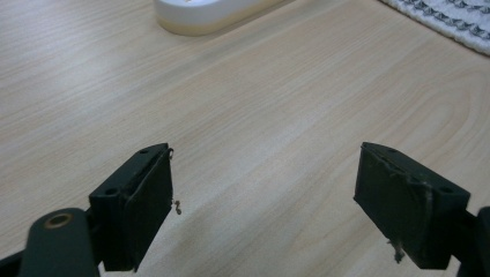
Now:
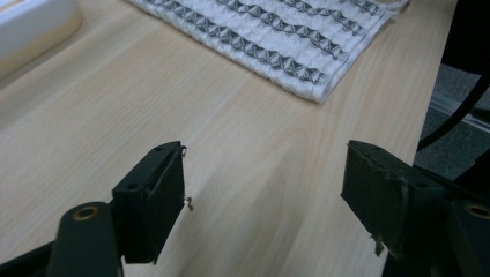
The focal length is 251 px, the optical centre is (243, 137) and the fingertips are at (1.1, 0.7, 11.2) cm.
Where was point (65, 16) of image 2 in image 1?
out of view
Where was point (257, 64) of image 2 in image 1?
[444, 25]
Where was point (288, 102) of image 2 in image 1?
[465, 56]
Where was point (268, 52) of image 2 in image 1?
[452, 20]
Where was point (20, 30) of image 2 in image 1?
out of view
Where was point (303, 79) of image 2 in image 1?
[486, 38]
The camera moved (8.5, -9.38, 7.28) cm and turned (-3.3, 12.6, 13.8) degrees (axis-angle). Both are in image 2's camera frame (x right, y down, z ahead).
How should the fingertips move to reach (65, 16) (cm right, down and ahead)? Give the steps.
Match in image 1: out of view, so can't triangulate
Estimated depth ≈ 16.0 cm
Right of the camera ≈ -11.5 cm
Down from the camera ≈ -7.8 cm
From the fingertips = (right, down, depth) - fingertips = (-11.5, -7.8, 16.0) - (1.1, 0.7, 11.2) = (-12.6, -8.5, 4.8) cm
Between the fingers? no
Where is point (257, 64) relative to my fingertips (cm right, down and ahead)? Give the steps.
Match in image 1: (444, 25)
Lens distortion: small
Without the rotation = (444, 25) rotated by (3.3, -12.6, -13.8) degrees = (341, -12)
Parallax in x = 341 - 257 = 84 px
Pixels from centre = 341 - 243 = 98 px
Depth = (focal length × move right - pixels from centre × move ahead) / parallax = (251 × 8.5 - 98 × 7.28) / 84 = (2133.5 - 713.44) / 84 = 1420.06 / 84 = 16.9 cm
Right of the camera = (x - centre x) × depth / focal length = (257 - 243) × 16.9 / 251 = 0.9 cm
Down from the camera = (y - centre y) × depth / focal length = (64 - 137) × 16.9 / 251 = -4.9 cm
From the fingertips = (right, down, depth) - fingertips = (0.9, -4.9, 16.9) - (1.1, 0.7, 11.2) = (-0.2, -5.6, 5.7) cm
Between the fingers? no
